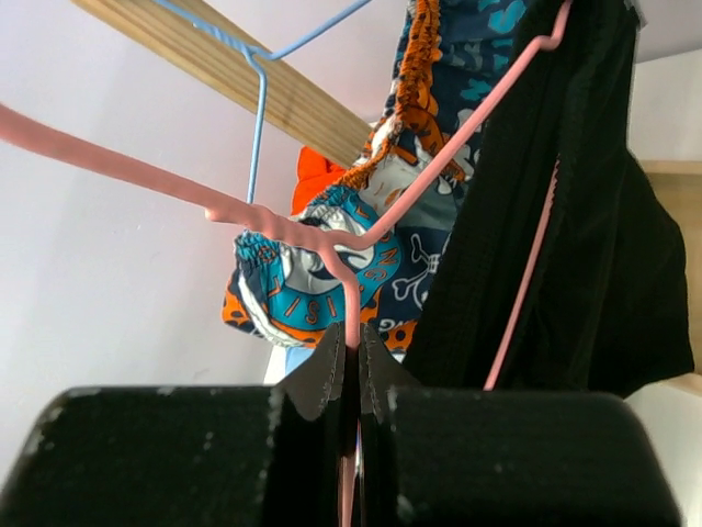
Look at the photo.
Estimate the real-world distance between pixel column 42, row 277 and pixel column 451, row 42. It comes to 708 millimetres.
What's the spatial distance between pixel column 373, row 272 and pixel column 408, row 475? Around 332 millimetres.
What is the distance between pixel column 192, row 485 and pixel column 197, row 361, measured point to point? Around 908 millimetres.
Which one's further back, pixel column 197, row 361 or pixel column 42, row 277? Farther: pixel column 197, row 361
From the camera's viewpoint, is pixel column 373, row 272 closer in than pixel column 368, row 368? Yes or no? no
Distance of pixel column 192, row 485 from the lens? Its depth is about 29 millimetres.
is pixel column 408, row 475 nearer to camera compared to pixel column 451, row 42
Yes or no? yes
